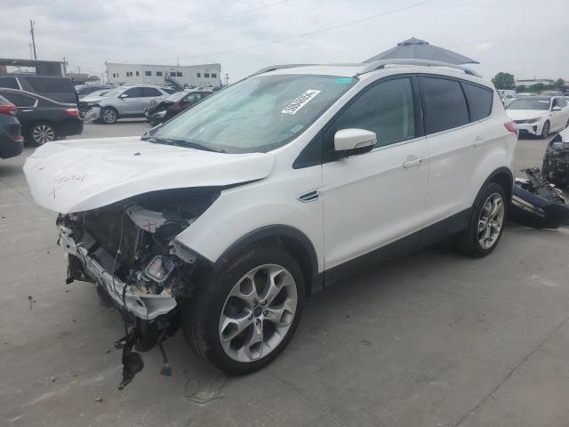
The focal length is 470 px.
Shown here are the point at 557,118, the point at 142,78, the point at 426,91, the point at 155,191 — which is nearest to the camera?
the point at 155,191

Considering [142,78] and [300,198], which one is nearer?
[300,198]

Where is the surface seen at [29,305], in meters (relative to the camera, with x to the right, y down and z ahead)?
(-2.02, 0.73, 3.71)

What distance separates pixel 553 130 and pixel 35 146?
669 inches

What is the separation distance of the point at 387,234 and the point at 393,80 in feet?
3.88

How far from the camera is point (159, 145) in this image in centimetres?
339

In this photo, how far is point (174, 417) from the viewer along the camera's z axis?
2527 millimetres

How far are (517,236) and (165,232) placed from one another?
15.0 ft

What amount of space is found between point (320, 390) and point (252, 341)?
1.63ft

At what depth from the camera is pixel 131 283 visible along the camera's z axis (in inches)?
98.4

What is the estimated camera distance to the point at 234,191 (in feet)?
8.50

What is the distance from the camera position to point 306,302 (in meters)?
3.83

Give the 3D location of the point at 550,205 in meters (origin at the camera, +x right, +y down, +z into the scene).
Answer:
(3.16, -0.10, 5.54)

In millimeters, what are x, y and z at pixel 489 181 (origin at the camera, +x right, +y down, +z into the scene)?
(1970, -312, 4496)

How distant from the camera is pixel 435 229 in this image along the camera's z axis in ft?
13.2

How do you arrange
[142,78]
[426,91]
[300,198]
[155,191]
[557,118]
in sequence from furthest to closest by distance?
[142,78], [557,118], [426,91], [300,198], [155,191]

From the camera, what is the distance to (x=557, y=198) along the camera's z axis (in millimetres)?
6051

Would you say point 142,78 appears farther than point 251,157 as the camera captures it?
Yes

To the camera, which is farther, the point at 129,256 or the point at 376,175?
the point at 376,175

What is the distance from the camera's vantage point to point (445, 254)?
4.86 meters

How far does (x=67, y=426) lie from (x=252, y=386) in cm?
101

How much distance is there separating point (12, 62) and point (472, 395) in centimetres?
3042

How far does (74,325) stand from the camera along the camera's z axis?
3436 millimetres
